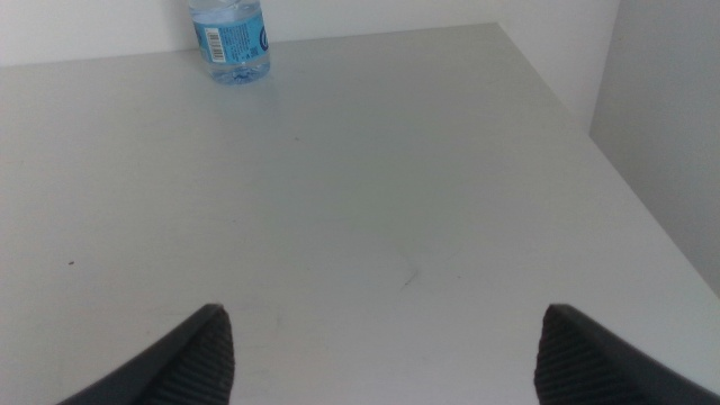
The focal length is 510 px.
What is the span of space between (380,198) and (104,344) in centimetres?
19.0

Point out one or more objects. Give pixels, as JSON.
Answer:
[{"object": "water bottle", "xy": [231, 39]}]

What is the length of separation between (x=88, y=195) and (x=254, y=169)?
123 millimetres

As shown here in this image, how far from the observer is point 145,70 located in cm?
56.0

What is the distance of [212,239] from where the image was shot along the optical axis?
1.101ft

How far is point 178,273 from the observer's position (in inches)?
12.31

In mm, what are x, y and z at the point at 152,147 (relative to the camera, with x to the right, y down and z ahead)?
(-175, -45, 431)

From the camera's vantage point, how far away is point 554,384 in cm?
10.9

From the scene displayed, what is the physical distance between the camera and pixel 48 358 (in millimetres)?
270

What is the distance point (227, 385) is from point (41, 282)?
25.8 cm

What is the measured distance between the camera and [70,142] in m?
0.444

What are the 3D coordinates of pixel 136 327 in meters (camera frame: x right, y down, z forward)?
(-0.123, 0.070, 0.282)

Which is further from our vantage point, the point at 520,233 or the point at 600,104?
the point at 600,104

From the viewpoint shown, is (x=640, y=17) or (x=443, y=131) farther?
(x=640, y=17)

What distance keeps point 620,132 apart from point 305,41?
1.356 feet

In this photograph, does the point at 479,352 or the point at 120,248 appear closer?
the point at 479,352

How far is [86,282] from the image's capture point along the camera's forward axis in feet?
1.020

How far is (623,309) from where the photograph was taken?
0.267 meters
